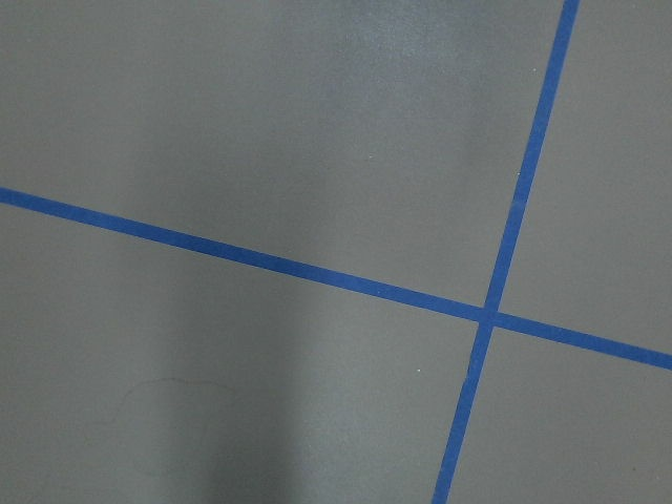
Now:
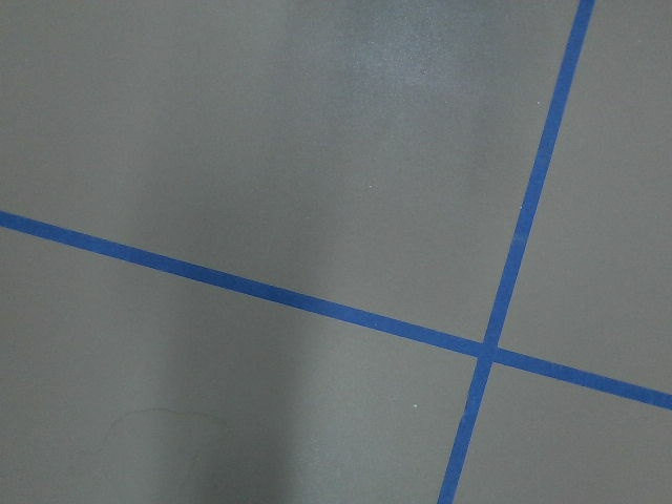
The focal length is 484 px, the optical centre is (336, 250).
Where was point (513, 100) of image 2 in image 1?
[510, 67]
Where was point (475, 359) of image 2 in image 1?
[476, 324]
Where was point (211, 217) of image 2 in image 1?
[215, 191]
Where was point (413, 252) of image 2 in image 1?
[413, 220]
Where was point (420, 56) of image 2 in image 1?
[417, 26]
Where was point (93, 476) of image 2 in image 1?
[107, 445]
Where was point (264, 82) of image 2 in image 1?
[263, 56]
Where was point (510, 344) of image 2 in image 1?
[510, 309]
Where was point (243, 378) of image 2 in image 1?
[250, 347]
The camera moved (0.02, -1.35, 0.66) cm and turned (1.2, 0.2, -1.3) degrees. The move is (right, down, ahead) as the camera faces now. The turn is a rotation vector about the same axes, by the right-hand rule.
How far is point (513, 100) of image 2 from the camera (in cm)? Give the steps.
In image 1: (510, 67)
Lens distortion: small
With the camera's turn undone = (510, 67) rotated by (-1.2, -0.2, 1.3) degrees = (511, 83)
Shift in y = 83 - 100 = -17 px
Pixels from centre = 83 - 250 = -167 px
Depth = (focal length * move down - pixels from centre * move ahead) / shift = (484 * (-1.35) - (-167) * 0.66) / (-17) = (-653.4 - (-110.22)) / (-17) = -543.18 / (-17) = 32.0 cm
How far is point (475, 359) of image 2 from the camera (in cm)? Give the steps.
In image 1: (476, 324)
Lens distortion: small
With the camera's turn undone = (476, 324) rotated by (-1.2, -0.2, 1.3) degrees = (473, 337)
Shift in y = 337 - 359 = -22 px
Pixels from centre = 337 - 250 = 87 px
Depth = (focal length * move down - pixels from centre * move ahead) / shift = (484 * (-1.35) - 87 * 0.66) / (-22) = (-653.4 - 57.42) / (-22) = -710.82 / (-22) = 32.3 cm
